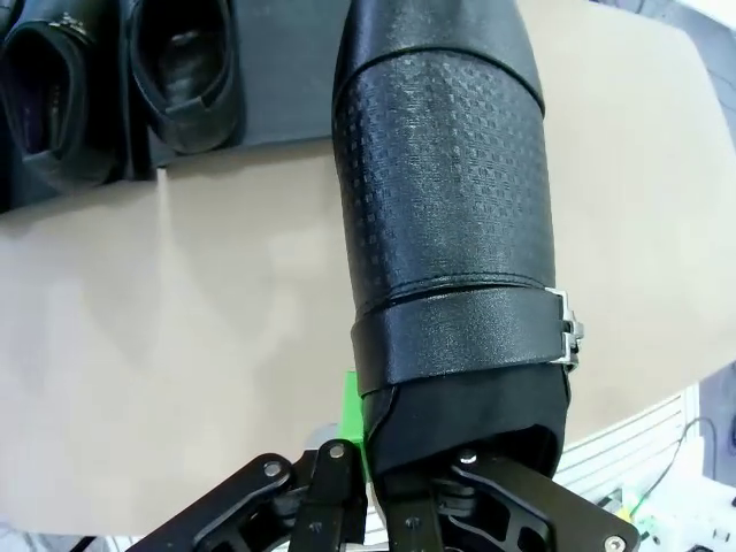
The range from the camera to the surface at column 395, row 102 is 0.104 m.
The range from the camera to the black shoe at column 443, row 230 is 0.099 m.
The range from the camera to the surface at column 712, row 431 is 0.618 m.
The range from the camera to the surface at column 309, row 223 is 0.388 m.
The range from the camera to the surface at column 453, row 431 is 0.091 m.
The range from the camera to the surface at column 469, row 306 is 0.095 m.
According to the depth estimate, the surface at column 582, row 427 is 0.421 m from the camera.
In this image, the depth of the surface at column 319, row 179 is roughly 0.392 m.
